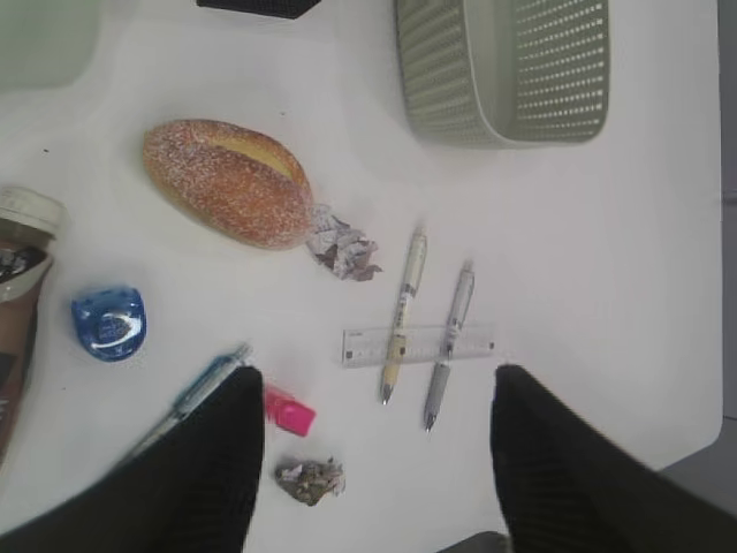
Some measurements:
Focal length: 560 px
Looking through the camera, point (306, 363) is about 0.413 metres away.
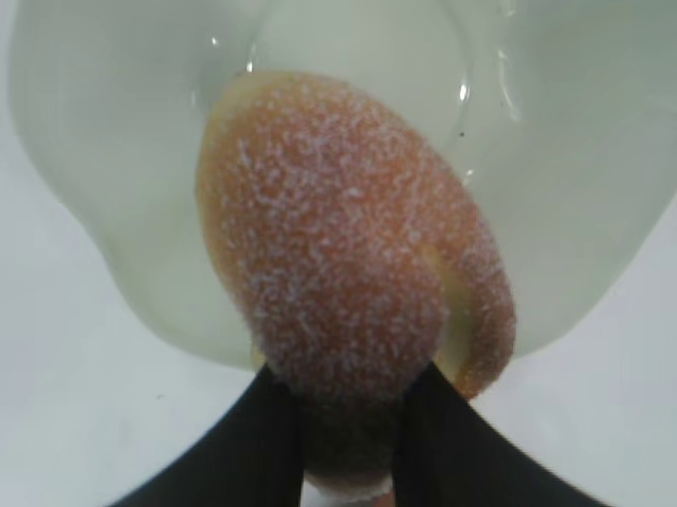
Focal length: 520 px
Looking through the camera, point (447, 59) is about 0.209 metres away.
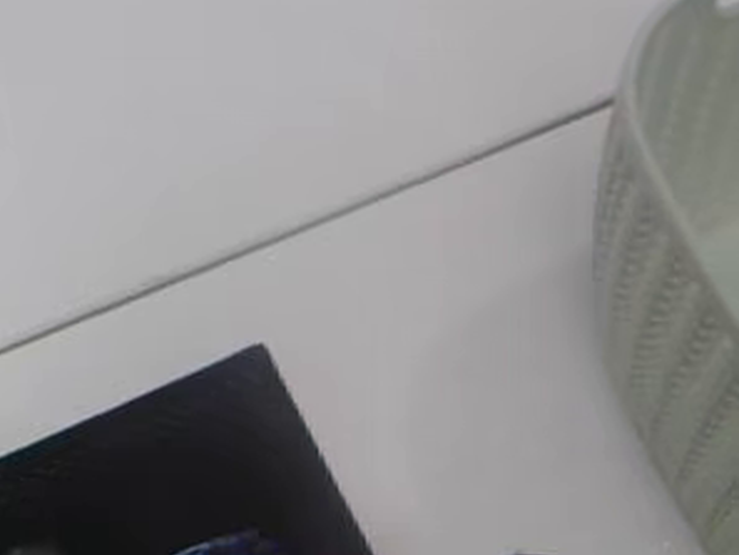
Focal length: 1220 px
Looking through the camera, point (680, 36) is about 0.248 metres away.
